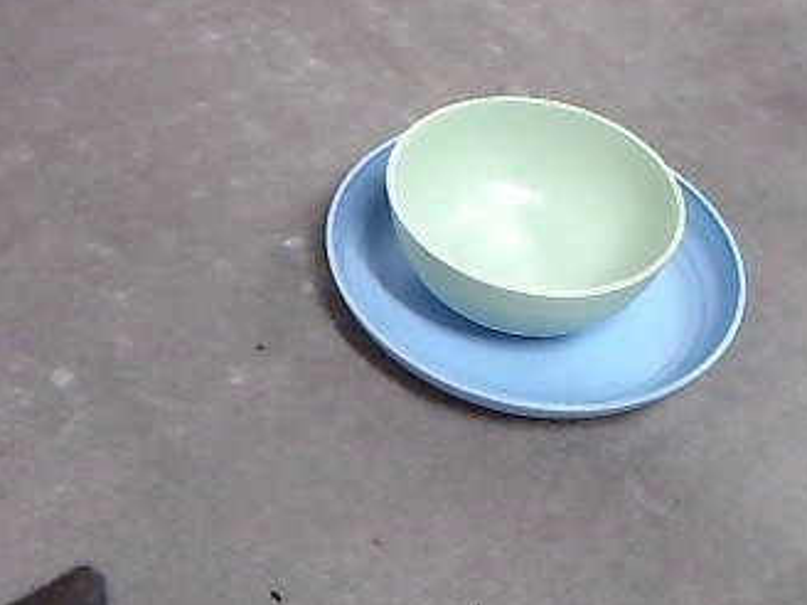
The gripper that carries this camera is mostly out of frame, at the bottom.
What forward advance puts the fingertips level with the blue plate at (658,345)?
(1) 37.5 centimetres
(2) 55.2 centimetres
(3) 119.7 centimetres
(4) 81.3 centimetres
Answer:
1
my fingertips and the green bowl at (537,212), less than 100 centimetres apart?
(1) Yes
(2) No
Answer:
1
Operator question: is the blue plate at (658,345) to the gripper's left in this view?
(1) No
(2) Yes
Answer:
1
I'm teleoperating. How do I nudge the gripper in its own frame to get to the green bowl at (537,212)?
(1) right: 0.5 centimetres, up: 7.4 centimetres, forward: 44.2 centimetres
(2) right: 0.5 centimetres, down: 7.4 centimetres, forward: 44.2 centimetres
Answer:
2
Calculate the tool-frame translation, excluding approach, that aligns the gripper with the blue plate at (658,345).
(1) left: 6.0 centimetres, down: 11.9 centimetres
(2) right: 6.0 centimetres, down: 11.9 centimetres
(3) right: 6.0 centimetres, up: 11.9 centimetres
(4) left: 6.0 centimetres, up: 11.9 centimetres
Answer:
2
